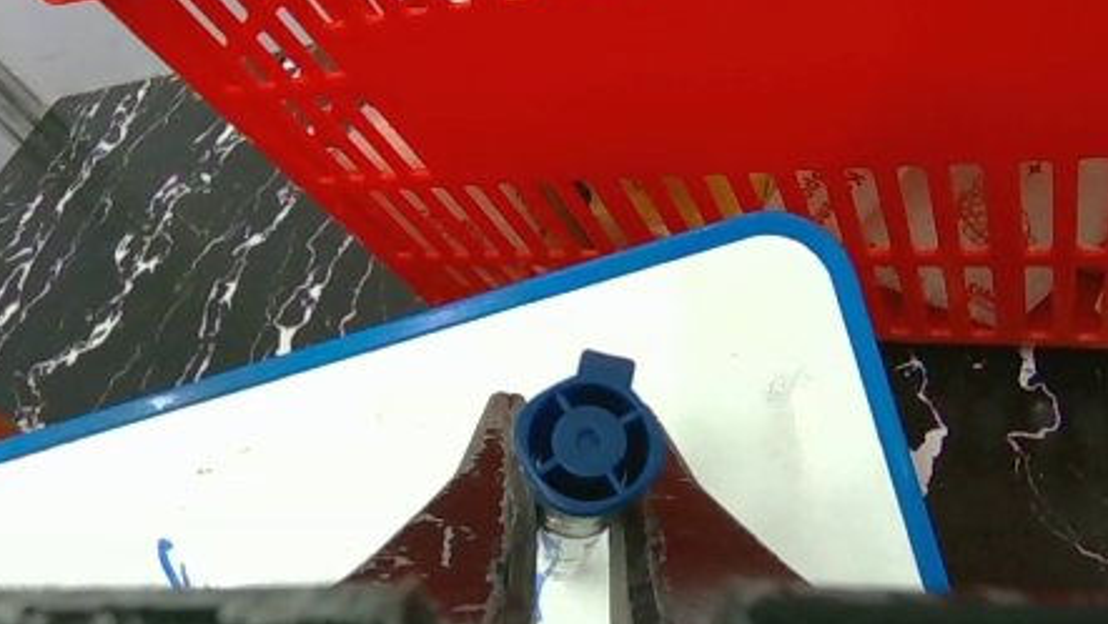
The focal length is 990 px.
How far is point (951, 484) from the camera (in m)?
0.332
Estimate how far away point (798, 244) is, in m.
0.230
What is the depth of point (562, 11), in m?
0.263
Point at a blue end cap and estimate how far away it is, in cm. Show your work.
Position in the image: (590, 437)
Opposite edges: (522, 466), (651, 410)
Size in the image = √((651 − 522)² + (466 − 410)²) = 141 px
True size ≈ 1.5 cm
Distance from the camera = focal length × true size / size in the image = 990 × 1.5 / 141 = 10.5 cm
